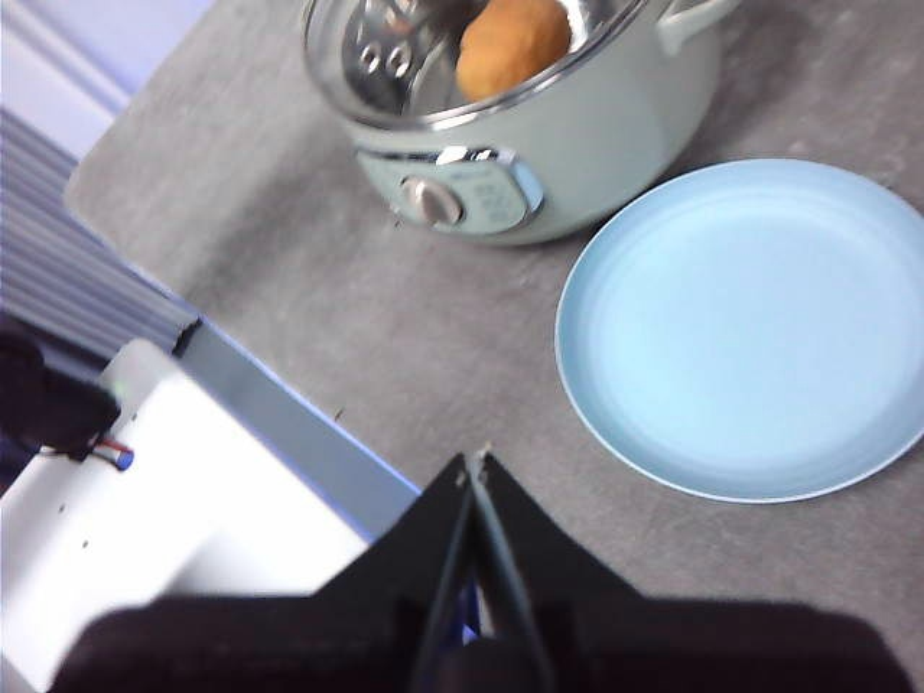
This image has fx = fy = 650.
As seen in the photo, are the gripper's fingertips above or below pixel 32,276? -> below
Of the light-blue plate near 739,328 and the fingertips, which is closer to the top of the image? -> the light-blue plate near 739,328
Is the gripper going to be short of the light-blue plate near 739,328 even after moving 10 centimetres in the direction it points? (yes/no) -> yes
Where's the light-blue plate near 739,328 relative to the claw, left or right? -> right
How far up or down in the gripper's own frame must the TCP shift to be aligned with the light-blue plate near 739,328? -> down 5.1 centimetres
